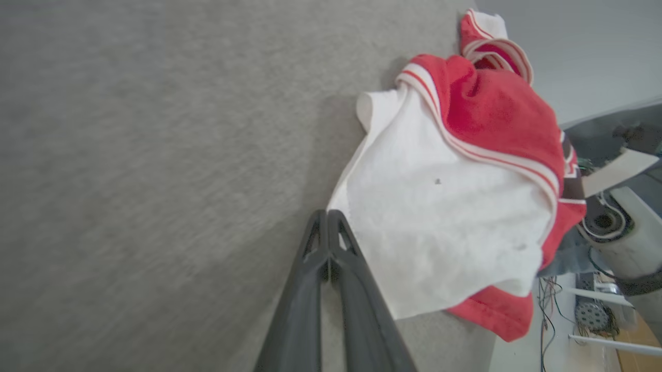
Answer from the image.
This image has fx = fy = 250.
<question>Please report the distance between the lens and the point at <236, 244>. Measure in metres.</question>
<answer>0.089</answer>
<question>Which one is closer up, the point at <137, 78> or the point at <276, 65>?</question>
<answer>point at <137, 78></answer>
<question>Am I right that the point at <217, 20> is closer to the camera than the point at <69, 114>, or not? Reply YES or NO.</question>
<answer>NO.</answer>
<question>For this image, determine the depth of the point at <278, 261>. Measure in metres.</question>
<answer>0.098</answer>
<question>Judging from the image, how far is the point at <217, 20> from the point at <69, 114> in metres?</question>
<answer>0.066</answer>
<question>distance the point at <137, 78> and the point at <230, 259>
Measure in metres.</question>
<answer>0.067</answer>
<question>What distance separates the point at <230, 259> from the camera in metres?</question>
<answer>0.087</answer>
